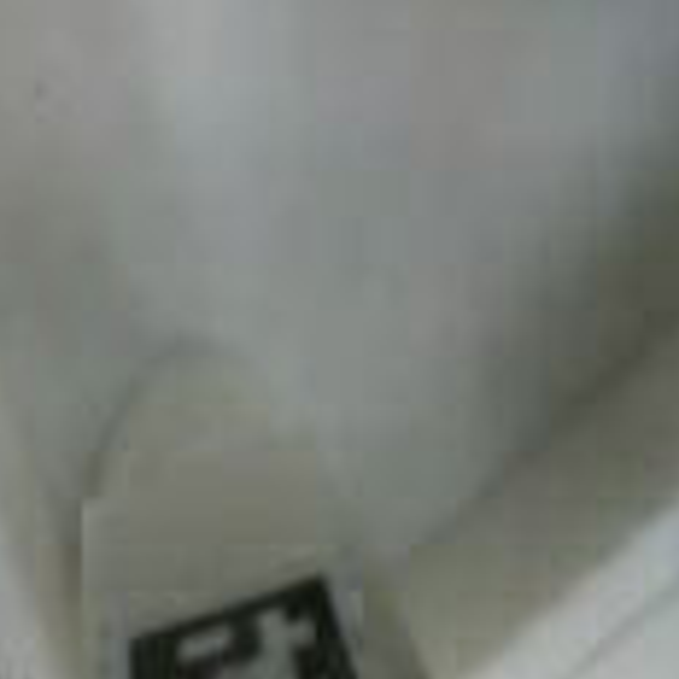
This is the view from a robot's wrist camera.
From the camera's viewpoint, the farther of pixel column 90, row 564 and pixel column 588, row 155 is pixel column 588, row 155.
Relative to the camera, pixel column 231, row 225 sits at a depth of 14cm.
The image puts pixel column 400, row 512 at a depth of 15cm.
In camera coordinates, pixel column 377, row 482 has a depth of 15cm.
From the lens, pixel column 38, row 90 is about 13cm away.
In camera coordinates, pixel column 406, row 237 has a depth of 14cm.
